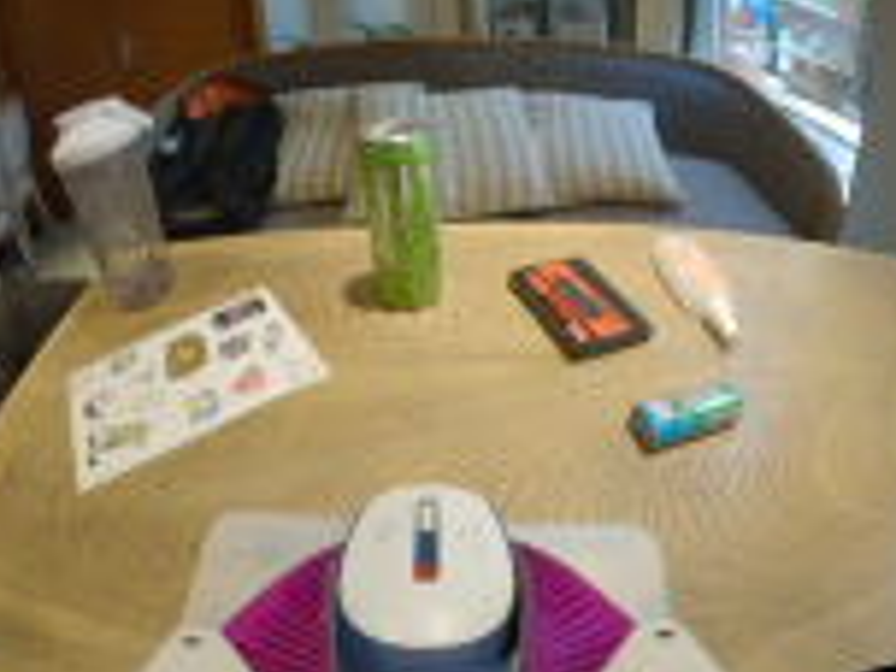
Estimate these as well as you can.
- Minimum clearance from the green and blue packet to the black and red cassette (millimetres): 68 millimeters
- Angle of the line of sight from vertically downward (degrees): 50°
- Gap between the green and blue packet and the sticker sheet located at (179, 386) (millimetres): 223 millimeters
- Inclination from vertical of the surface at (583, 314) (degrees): 89°
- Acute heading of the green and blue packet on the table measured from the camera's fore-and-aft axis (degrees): 78°
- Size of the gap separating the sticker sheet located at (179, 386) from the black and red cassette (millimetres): 167 millimeters
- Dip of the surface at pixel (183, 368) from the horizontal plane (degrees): 0°
